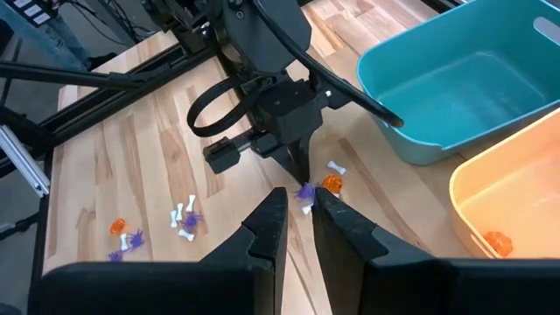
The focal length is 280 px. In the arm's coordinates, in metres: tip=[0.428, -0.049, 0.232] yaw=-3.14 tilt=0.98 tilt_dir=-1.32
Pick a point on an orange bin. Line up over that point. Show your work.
Orange bin: pixel (504, 185)
Spot straight below the gripper: (363, 287)
Offset right in the picture: about 0.156 m
Offset up in the picture: about 0.089 m
Picture right, in the arm's axes = (cos(yaw), sin(yaw)) = (cos(-3.14), sin(-3.14)) = (-1.000, -0.002)
Picture up, in the arm's axes = (-sin(yaw), cos(yaw)) = (0.002, -1.000)
Move = offset right * picture right + offset up * picture up = 0.156 * (-1.000, -0.002) + 0.089 * (0.002, -1.000) = (-0.156, -0.089) m
Goal = tip + move = (0.428, -0.049) + (-0.156, -0.089) = (0.272, -0.138) m
Length of the move = sqrt((-0.156)^2 + (-0.089)^2) = 0.180 m
Already lined up (within 0.02 m)? 0.180 >= 0.02, so no
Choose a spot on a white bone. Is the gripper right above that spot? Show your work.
White bone: pixel (339, 169)
Spot straight below the gripper: (363, 287)
Offset right in the picture: about -0.009 m
Offset up in the picture: about 0.136 m
Picture right, in the arm's axes = (cos(yaw), sin(yaw)) = (cos(-3.14), sin(-3.14)) = (-1.000, -0.002)
Picture up, in the arm's axes = (-sin(yaw), cos(yaw)) = (0.002, -1.000)
Move = offset right * picture right + offset up * picture up = -0.009 * (-1.000, -0.002) + 0.136 * (0.002, -1.000) = (0.009, -0.136) m
Goal = tip + move = (0.428, -0.049) + (0.009, -0.136) = (0.437, -0.185) m
Length of the move = sqrt(0.009^2 + (-0.136)^2) = 0.136 m
Lined up (within 0.02 m)? 0.136 >= 0.02, so no
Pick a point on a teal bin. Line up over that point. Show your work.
Teal bin: pixel (464, 74)
Spot straight below the gripper: (363, 287)
Offset right in the picture: about 0.166 m
Offset up in the picture: about 0.244 m
Picture right, in the arm's axes = (cos(yaw), sin(yaw)) = (cos(-3.14), sin(-3.14)) = (-1.000, -0.002)
Picture up, in the arm's axes = (-sin(yaw), cos(yaw)) = (0.002, -1.000)
Move = offset right * picture right + offset up * picture up = 0.166 * (-1.000, -0.002) + 0.244 * (0.002, -1.000) = (-0.166, -0.244) m
Goal = tip + move = (0.428, -0.049) + (-0.166, -0.244) = (0.262, -0.293) m
Length of the move = sqrt((-0.166)^2 + (-0.244)^2) = 0.295 m
Already lined up (within 0.02 m)? 0.295 >= 0.02, so no
